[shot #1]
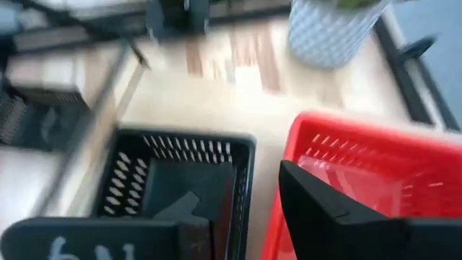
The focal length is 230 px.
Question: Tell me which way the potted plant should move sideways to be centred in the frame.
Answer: left

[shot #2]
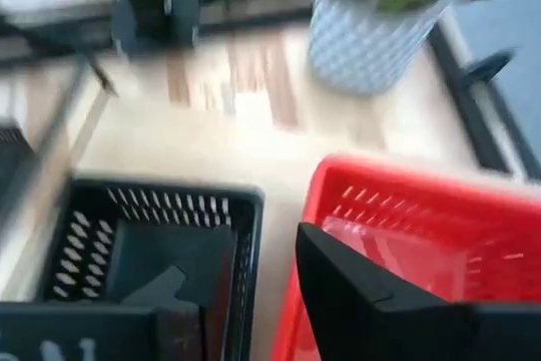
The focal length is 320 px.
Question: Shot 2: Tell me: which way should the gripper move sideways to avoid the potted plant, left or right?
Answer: left

